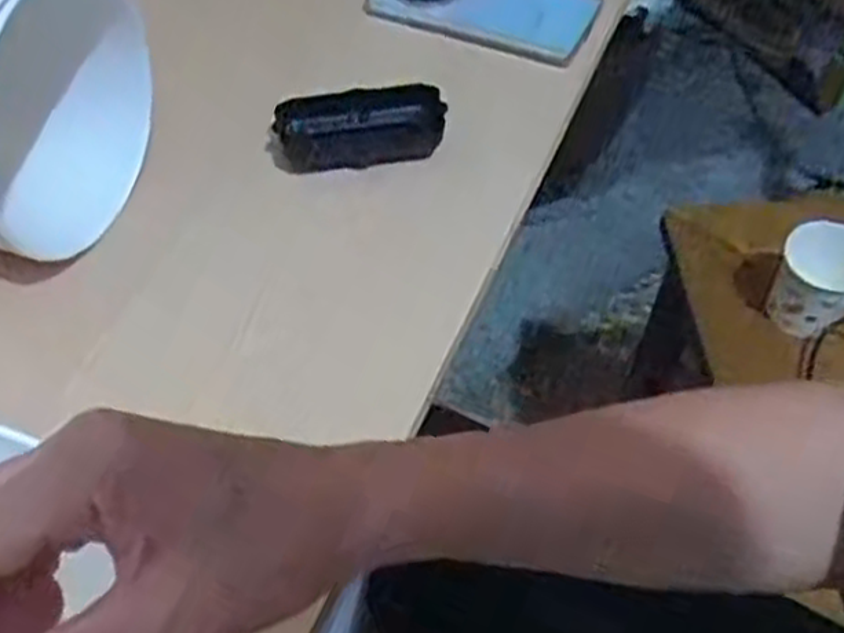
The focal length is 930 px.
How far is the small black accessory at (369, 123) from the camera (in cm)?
63.0
